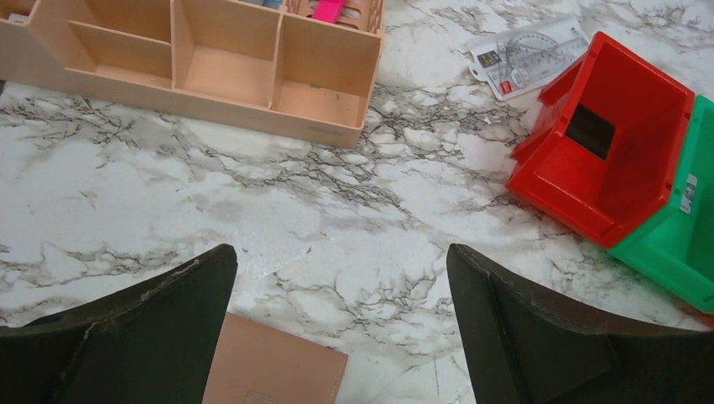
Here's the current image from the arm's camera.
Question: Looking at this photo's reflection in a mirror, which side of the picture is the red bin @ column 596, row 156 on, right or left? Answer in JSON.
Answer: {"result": "left"}

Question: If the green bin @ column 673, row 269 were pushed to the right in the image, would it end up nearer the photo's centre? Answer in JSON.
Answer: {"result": "no"}

